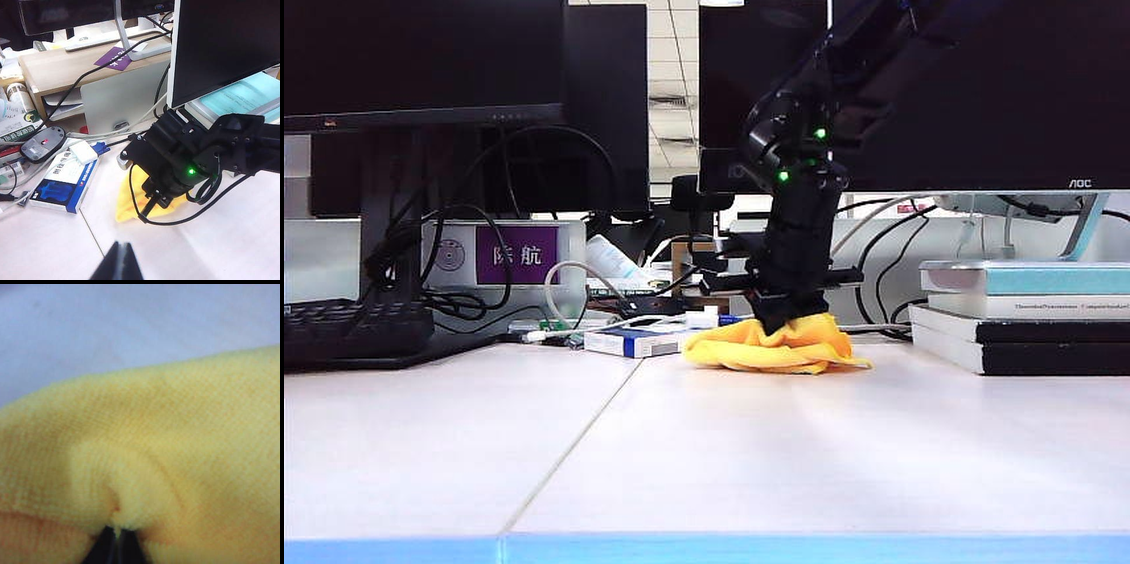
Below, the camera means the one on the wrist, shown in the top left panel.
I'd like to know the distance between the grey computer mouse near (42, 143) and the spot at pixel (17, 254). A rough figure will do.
They're about 24 centimeters apart.
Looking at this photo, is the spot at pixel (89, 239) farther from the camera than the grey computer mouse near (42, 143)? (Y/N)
N
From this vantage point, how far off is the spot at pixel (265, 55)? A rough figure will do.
It's roughly 57 centimeters from the lens.
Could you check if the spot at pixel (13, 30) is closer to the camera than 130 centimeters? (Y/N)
N
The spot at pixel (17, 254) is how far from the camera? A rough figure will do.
I'd say 48 centimeters.
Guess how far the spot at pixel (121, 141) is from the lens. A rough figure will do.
Estimated at 67 centimeters.
